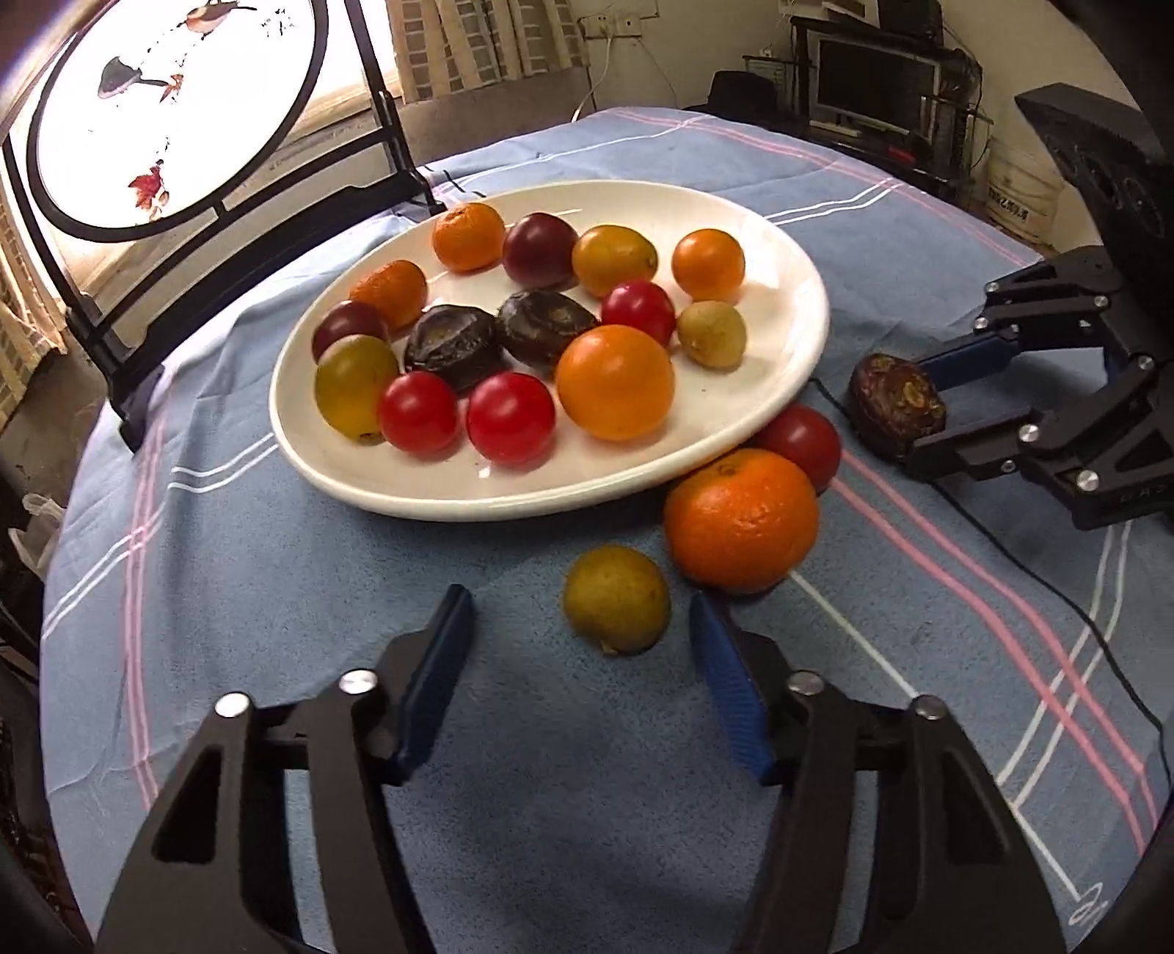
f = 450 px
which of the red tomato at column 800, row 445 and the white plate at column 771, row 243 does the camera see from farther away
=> the white plate
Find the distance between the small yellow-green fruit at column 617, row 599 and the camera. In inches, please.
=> about 4.2 inches
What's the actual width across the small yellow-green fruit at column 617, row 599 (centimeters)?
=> about 3.0 centimeters
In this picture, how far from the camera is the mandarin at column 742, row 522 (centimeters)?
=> about 10.3 centimeters
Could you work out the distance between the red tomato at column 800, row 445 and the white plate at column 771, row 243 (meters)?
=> about 0.128 meters
